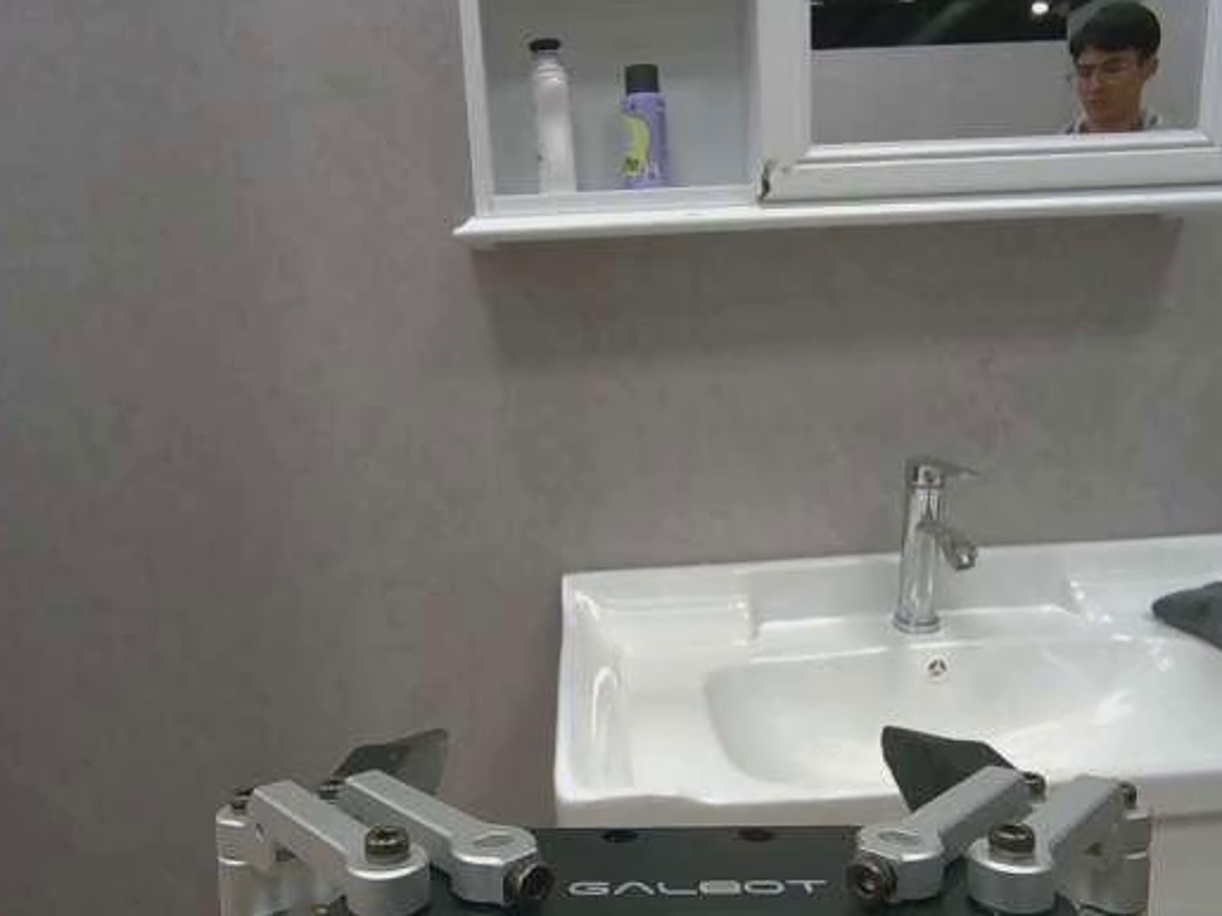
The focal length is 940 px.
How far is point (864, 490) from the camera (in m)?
1.06
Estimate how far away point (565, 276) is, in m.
0.99
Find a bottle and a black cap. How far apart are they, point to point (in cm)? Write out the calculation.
Bottle: at (549, 79), depth ≈ 89.3 cm
Black cap: at (644, 79), depth ≈ 90.3 cm
Gap across the image ≈ 9.2 cm
Depth gap = 90.3 − 89.3 = 1.0 cm
Total distance = √(gap across the image² + depth gap²) = √(9.2² + 1.0²) = 9.3 cm
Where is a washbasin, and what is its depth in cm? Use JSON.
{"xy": [734, 691], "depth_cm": 94.3}
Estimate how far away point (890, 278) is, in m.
1.01
